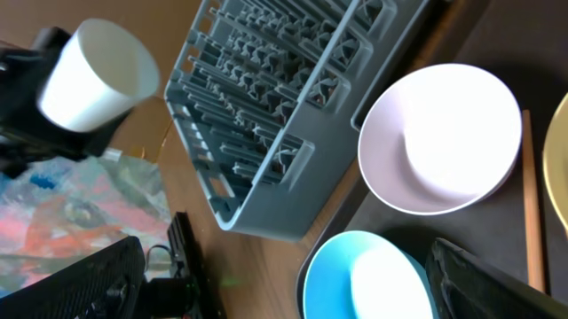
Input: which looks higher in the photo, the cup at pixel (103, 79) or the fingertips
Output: The cup at pixel (103, 79) is higher in the photo.
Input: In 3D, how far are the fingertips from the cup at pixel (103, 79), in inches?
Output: The cup at pixel (103, 79) is 7.8 in away.
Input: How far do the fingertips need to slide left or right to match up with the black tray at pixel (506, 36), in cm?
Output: My estimate is 18.5 cm to the right.
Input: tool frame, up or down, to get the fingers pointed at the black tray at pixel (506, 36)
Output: The gripper should go up.
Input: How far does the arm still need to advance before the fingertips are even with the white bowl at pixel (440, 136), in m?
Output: 0.168 m or so.
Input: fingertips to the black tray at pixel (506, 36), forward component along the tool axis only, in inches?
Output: I'd say 7.3 in.
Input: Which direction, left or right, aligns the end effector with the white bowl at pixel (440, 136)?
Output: For the white bowl at pixel (440, 136), it's right.
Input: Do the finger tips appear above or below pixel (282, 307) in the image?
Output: In the image, the finger tips are above pixel (282, 307).
